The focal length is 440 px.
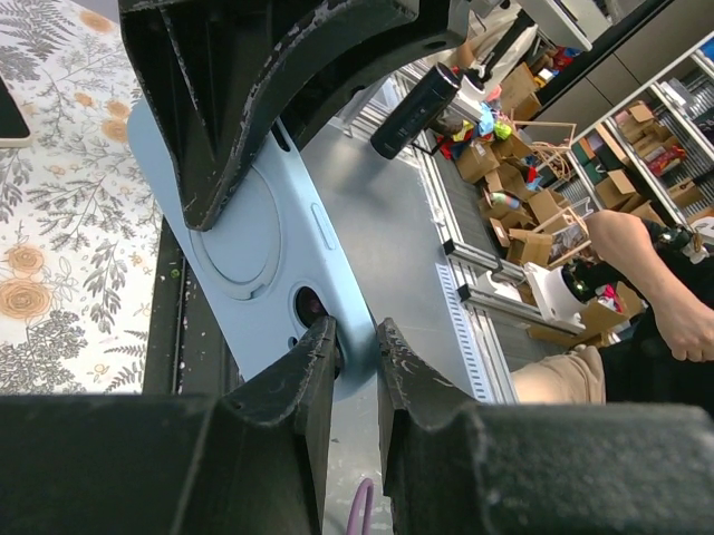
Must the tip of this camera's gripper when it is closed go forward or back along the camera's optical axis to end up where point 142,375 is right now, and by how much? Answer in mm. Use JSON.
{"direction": "forward", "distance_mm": 260}

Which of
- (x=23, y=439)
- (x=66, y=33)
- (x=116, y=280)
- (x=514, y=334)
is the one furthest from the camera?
(x=514, y=334)

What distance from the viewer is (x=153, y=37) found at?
146 mm

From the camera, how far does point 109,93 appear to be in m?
0.569

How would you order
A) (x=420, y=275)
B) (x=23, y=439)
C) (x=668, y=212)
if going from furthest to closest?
(x=668, y=212) > (x=420, y=275) > (x=23, y=439)

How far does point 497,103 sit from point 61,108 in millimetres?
3993

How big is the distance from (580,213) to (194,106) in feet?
12.501

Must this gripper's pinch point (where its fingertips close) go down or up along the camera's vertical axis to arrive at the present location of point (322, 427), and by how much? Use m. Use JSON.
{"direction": "down", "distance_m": 0.021}

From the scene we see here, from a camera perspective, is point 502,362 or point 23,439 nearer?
point 23,439

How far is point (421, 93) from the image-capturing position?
840 millimetres

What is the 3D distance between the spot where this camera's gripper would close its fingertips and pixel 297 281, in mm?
26

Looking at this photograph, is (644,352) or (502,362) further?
(644,352)

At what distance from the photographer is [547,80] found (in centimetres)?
457.6

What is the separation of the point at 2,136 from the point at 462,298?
0.704m

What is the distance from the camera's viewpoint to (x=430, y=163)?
42.41 inches

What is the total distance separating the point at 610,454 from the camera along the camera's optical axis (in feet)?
0.104

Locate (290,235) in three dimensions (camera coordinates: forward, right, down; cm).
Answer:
(15.4, -2.4, -1.3)

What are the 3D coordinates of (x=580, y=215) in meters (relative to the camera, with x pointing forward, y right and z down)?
(3.436, 1.765, -0.445)

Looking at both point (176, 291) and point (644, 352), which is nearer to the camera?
point (176, 291)

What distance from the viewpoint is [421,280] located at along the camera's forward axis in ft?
2.558

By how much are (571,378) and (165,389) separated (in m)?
0.817

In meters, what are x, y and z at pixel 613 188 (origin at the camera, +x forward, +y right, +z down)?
(3.512, 2.072, -0.674)

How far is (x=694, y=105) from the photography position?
3360 millimetres

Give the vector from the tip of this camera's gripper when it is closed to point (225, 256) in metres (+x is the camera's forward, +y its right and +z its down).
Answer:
(0.029, -0.053, -0.025)

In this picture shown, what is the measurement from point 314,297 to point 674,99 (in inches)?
172.58

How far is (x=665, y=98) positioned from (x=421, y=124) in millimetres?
3682

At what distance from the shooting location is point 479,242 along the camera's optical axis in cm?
288.5
